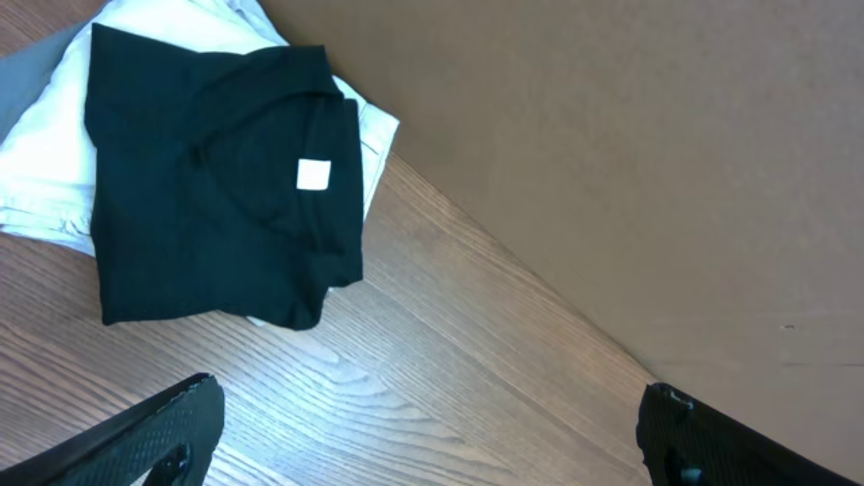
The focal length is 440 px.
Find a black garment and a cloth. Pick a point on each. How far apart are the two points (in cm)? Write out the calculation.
Black garment: pixel (235, 243), depth ≈ 35.9 cm
Cloth: pixel (46, 149), depth ≈ 32.9 cm
Offset across the image ≈ 14.9 cm
Depth offset = 35.9 − 32.9 = 3.0 cm
Distance = √(offset across the image² + depth offset²) = √(14.9² + 3.0²) = 15.2 cm
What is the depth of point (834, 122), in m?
0.299
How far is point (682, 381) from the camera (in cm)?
70.7
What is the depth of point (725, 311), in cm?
51.5
